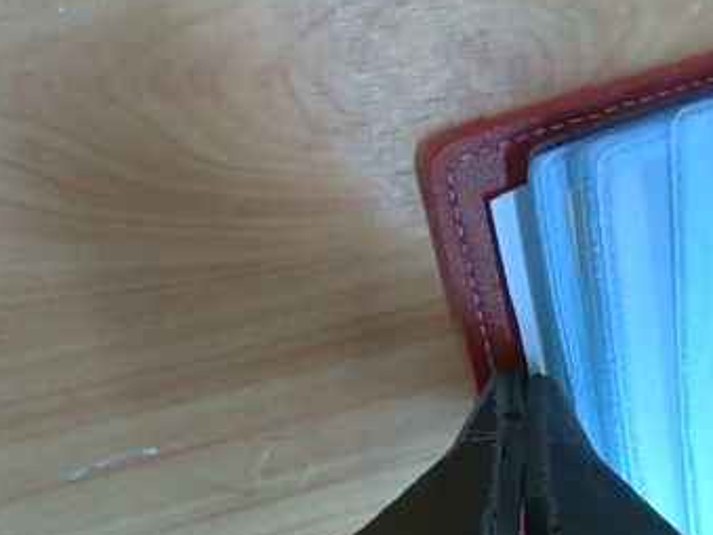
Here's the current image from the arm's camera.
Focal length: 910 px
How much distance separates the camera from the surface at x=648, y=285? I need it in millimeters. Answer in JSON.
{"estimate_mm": 138}
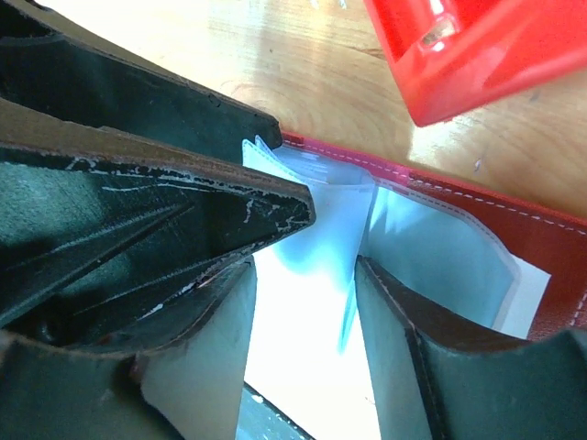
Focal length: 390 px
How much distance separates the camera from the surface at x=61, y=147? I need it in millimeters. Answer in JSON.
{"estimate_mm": 72}
